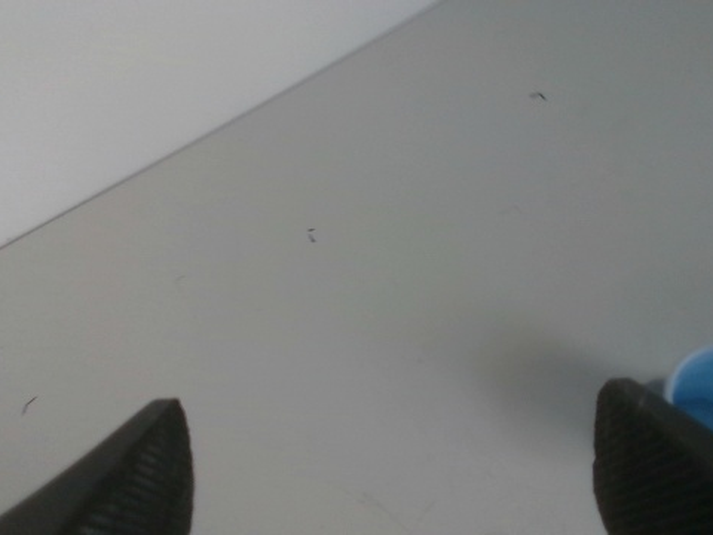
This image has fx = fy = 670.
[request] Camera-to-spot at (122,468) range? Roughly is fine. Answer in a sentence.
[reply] I'd estimate 0.09 metres.
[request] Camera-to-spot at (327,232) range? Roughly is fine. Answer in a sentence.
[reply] I'd estimate 0.54 metres.
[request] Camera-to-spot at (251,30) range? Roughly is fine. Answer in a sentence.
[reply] I'd estimate 0.54 metres.
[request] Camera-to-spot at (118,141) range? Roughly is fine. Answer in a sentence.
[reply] I'd estimate 0.56 metres.
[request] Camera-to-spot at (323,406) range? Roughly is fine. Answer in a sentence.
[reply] I'd estimate 0.47 metres.
